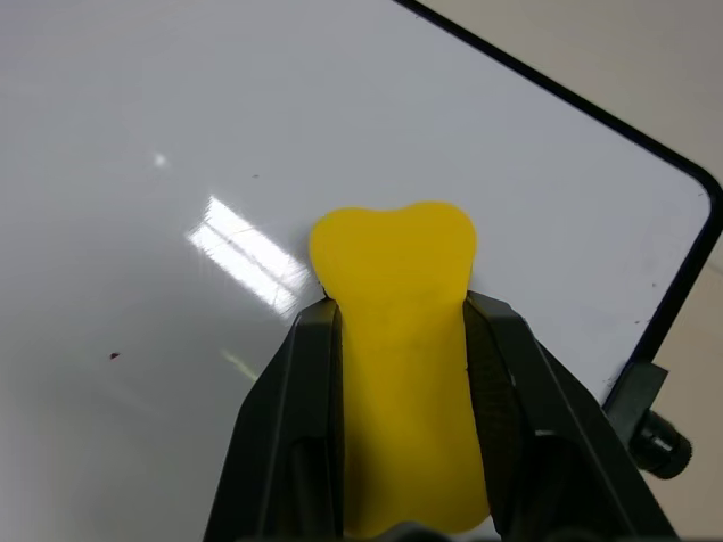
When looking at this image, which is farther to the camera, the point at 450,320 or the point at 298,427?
the point at 450,320

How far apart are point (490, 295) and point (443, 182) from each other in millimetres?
33

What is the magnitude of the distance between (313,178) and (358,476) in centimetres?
7.5

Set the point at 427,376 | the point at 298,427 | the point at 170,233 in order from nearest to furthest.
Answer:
the point at 298,427 → the point at 427,376 → the point at 170,233

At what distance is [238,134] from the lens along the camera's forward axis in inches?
4.88

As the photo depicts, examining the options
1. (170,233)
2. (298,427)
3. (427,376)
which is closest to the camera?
(298,427)

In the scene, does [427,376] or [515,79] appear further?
[515,79]

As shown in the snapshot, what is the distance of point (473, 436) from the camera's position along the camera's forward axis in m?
0.087

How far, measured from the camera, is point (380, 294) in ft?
0.319

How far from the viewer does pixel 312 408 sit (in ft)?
0.212

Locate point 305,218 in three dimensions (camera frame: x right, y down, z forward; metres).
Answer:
(-0.015, -0.014, 0.119)

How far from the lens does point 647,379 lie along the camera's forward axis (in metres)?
0.107

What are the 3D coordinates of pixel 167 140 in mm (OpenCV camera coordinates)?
(-53, -36, 122)

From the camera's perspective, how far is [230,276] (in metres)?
0.114

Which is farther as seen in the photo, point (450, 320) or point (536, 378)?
point (450, 320)

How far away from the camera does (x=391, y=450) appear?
0.087 metres

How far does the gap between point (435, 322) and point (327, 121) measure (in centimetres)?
6.7

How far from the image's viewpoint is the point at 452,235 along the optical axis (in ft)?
0.338

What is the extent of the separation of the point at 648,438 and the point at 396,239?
74mm

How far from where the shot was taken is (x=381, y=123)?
0.418 feet

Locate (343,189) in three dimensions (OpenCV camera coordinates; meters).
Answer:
(-0.005, -0.022, 0.122)

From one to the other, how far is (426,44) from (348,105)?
32 mm

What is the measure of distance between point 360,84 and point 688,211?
9.6cm
